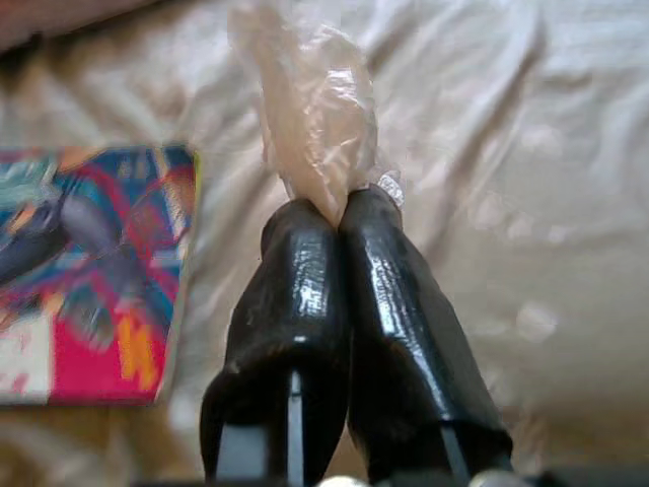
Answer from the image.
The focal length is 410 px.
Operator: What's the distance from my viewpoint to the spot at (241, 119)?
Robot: 11.5 inches
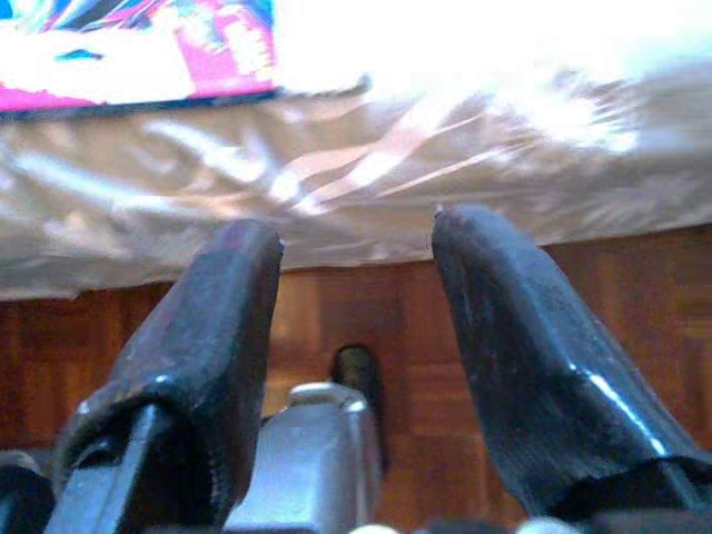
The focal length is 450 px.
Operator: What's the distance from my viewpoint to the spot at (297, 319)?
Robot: 27.8 inches
